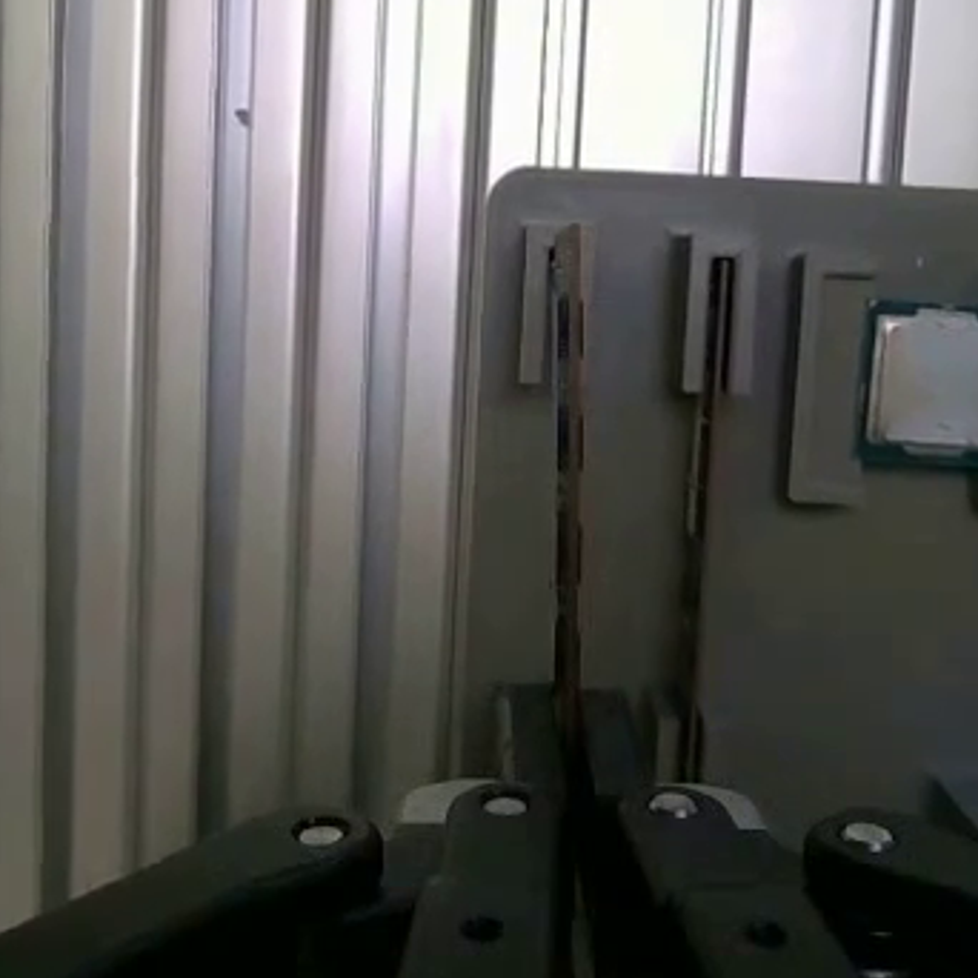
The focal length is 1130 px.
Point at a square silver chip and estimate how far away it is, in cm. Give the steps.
Position in the image: (942, 373)
Opposite edges: (935, 455), (947, 310)
Apparent size = sqrt((947 - 935)**2 + (455 - 310)**2) = 145 px
Real size ~ 3.3 cm
Distance = focal length * real size / apparent size = 1130 * 3.3 / 145 = 25.7 cm
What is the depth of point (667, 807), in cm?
11.7
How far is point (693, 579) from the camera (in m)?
0.270
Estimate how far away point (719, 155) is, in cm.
27.1
